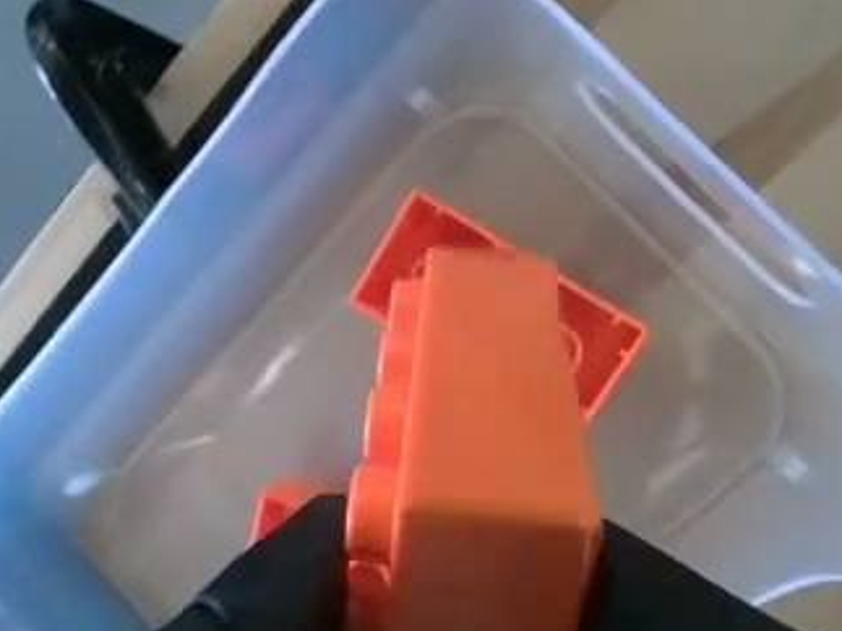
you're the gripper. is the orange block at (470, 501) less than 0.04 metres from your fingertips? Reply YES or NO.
YES
